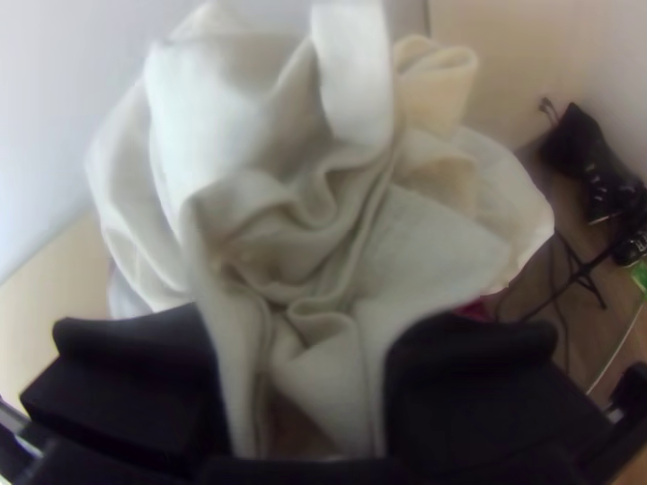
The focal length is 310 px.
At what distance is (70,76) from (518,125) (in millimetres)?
1254

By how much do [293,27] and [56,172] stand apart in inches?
19.07

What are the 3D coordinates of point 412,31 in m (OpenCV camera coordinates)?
(0.173, -0.386, 0.461)

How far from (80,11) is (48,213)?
1.359 ft

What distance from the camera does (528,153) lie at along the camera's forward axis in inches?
44.15

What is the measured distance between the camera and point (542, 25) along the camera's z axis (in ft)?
1.72

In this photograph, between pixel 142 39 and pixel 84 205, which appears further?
pixel 84 205

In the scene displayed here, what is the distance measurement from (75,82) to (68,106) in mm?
44

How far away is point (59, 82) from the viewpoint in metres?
0.27

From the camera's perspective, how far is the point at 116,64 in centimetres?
30.5

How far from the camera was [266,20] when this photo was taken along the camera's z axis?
0.36 meters

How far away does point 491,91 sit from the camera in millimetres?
691

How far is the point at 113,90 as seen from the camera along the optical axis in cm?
33.4

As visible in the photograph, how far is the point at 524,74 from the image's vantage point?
676 mm

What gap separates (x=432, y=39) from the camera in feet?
1.59

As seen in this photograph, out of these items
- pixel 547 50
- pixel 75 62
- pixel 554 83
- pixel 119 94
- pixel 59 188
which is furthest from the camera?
pixel 554 83

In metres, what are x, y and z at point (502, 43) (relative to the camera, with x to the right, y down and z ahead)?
(0.459, -0.474, 0.551)

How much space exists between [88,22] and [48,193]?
343 mm

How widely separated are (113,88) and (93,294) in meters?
0.29

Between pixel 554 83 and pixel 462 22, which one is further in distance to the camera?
pixel 554 83

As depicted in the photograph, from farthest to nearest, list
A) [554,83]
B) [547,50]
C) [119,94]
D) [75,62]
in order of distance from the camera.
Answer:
[554,83], [547,50], [119,94], [75,62]

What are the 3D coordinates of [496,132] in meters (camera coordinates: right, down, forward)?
(0.591, -0.352, 0.876)

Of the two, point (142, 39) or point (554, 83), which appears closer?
point (142, 39)
